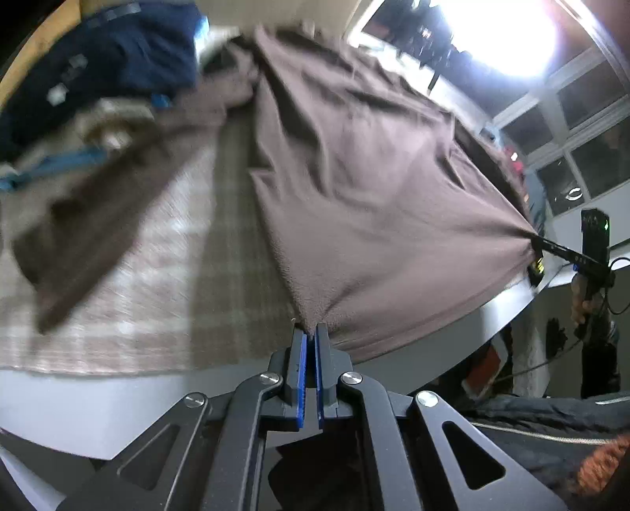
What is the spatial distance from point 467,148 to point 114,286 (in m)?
0.522

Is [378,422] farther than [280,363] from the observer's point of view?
No

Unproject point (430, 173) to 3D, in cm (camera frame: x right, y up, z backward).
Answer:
(14.9, 11.5, -26.5)

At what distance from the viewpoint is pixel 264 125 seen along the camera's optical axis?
0.194 metres

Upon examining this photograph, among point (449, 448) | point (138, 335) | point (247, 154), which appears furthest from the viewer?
point (247, 154)

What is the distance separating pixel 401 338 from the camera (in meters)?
0.167

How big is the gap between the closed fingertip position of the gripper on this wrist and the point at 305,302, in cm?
1.6

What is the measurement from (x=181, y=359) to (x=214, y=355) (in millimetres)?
26

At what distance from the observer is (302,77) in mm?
239

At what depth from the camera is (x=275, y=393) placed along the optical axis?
0.227ft

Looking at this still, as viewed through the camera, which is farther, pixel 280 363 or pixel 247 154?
pixel 247 154

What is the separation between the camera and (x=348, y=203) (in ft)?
0.654

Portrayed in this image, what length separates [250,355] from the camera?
0.162 m

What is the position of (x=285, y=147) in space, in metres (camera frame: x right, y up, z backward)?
(-0.024, 0.104, -0.196)

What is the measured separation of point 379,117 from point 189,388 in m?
0.359

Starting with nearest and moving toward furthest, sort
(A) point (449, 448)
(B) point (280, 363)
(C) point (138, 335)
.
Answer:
(A) point (449, 448) < (B) point (280, 363) < (C) point (138, 335)

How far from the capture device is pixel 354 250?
7.03 inches

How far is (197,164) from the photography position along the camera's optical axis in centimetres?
18.1

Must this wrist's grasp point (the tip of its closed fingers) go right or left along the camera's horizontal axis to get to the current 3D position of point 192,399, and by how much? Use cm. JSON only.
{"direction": "left", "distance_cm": 3.7}

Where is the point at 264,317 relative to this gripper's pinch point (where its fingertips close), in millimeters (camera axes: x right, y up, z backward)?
(-35, -4, -43)

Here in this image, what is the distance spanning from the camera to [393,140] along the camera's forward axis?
0.260 m

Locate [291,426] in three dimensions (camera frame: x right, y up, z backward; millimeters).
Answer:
(-6, -50, -62)

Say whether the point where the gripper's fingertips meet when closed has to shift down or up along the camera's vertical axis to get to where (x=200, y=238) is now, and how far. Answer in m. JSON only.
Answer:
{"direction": "up", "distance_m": 0.055}

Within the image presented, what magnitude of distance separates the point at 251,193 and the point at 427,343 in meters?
0.206

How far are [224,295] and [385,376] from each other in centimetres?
14.3

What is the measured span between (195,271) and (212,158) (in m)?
0.101
